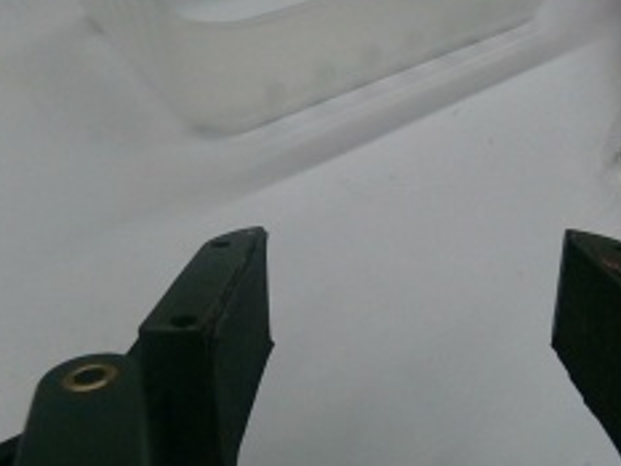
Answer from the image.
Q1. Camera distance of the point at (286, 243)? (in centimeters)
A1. 20.3 cm

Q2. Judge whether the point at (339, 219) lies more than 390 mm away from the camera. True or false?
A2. False

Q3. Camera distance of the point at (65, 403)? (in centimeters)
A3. 6.5 cm

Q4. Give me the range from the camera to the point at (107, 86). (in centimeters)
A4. 25.8 cm

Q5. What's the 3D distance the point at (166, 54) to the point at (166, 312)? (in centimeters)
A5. 15.6 cm

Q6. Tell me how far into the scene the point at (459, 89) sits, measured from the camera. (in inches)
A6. 10.5 in

